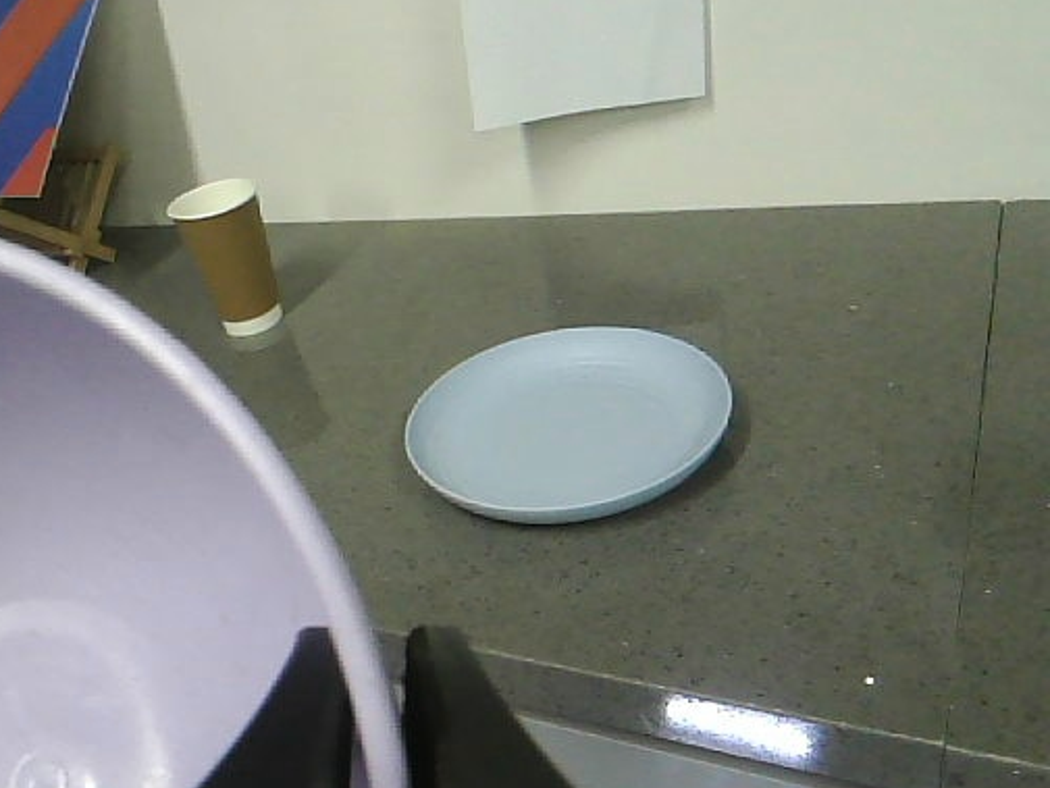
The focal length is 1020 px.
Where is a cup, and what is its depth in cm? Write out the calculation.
Location: (221, 223)
Endpoints: (203, 185), (273, 325)
Size in the image = sqrt((273 - 203)**2 + (325 - 185)**2) = 157 px
True size ~ 15.1 cm
Distance = focal length * true size / size in the image = 1020 * 15.1 / 157 = 98.1 cm
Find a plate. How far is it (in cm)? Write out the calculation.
Location: (562, 425)
Endpoints: (409, 452), (731, 398)
Size in the image = sqrt((731 - 409)**2 + (452 - 398)**2) = 326 px
True size ~ 22.1 cm
Distance = focal length * true size / size in the image = 1020 * 22.1 / 326 = 69.1 cm
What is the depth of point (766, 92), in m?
0.924
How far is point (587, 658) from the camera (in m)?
0.565
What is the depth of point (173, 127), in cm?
125.6
